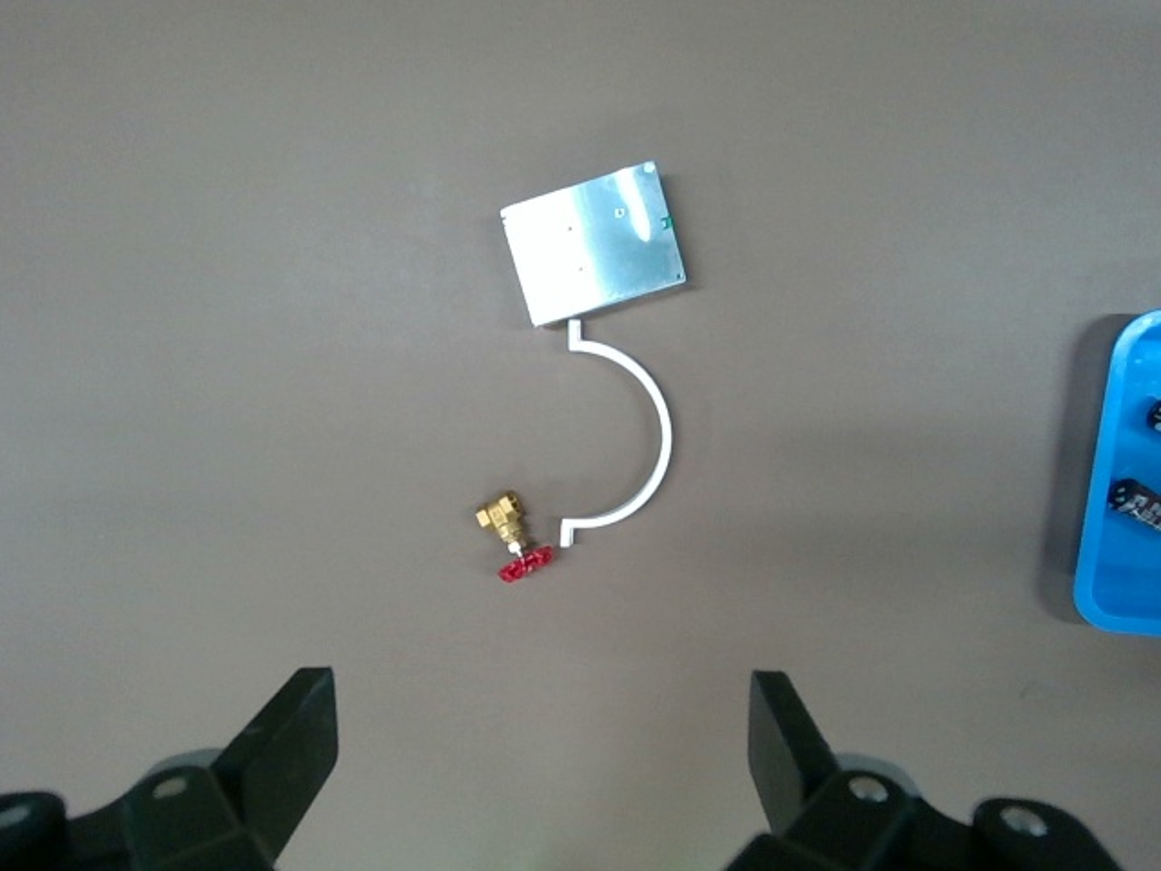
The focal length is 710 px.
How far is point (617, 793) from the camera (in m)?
0.674
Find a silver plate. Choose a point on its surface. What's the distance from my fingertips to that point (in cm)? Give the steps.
Where the fingertips would meet: pixel (542, 709), depth ≈ 16.4 cm
Silver plate: pixel (594, 244), depth ≈ 56.9 cm
Ahead = object depth - fingertip depth = 56.9 - 16.4 = 40.5 cm
Right of the fingertips ≈ 1.7 cm
Down from the fingertips ≈ -22.3 cm
Distance = √(ahead² + right² + down²) = √(40.5² + 1.7² + (-22.3)²) = 46.3 cm
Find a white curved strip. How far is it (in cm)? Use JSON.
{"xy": [577, 343], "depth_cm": 59.9}
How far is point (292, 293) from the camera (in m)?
0.636
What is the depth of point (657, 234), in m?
0.564
